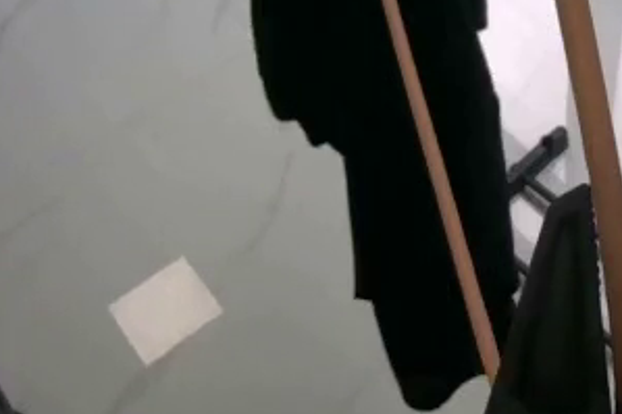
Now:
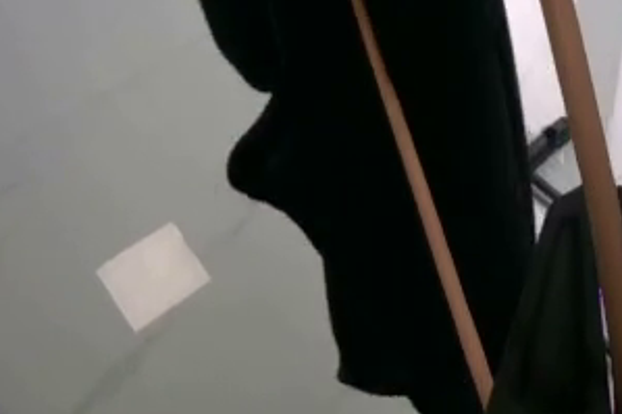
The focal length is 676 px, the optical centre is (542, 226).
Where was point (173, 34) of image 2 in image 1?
[192, 63]
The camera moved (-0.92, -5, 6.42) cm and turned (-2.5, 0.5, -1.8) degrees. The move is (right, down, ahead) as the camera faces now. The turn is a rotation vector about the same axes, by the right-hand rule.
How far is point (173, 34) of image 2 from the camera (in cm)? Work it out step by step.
In image 1: (192, 63)
Lens distortion: small
Corrected for the turn = (192, 63) rotated by (2.5, -0.5, 1.8) degrees = (186, 19)
Parallax in y = 19 − 34 = -15 px
Pixels from centre = 19 − 226 = -207 px
Depth = (focal length × move down − pixels from centre × move ahead) / parallax = (676 × (-5) − (-207) × 6.42) / (-15) = (-3380 − (-1328.94)) / (-15) = -2051.06 / (-15) = 136.7 cm
